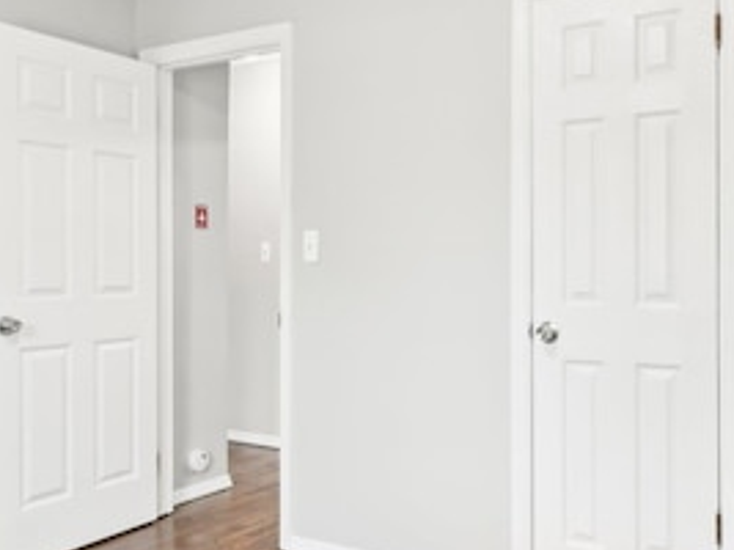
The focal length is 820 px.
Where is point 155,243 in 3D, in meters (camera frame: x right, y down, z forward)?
(-0.92, -0.14, 3.83)

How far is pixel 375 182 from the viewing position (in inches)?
124

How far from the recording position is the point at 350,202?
10.5 feet

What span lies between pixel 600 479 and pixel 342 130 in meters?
1.62

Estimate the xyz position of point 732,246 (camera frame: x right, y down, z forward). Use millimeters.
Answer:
(1086, -86, 2302)

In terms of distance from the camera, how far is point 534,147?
2.71 m

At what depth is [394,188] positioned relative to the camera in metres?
3.09

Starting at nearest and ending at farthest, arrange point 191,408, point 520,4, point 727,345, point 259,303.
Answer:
point 727,345
point 520,4
point 191,408
point 259,303

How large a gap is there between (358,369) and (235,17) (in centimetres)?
160

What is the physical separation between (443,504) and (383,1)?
74.1 inches

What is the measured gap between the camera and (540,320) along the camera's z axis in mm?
2721

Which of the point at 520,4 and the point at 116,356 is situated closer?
the point at 520,4

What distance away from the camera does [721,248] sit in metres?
2.32

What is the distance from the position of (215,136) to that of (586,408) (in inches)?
97.2

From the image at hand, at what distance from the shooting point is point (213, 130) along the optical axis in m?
4.24

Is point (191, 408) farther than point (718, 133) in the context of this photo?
Yes

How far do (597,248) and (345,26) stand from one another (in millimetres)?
1363

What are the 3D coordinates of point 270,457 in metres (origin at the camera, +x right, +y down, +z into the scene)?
(-0.54, 1.09, 5.07)

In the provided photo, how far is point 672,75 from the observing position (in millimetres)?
2419

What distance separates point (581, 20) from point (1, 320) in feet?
7.84

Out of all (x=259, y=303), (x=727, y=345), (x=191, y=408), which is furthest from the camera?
(x=259, y=303)

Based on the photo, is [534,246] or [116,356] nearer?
[534,246]

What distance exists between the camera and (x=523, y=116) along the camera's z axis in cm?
273
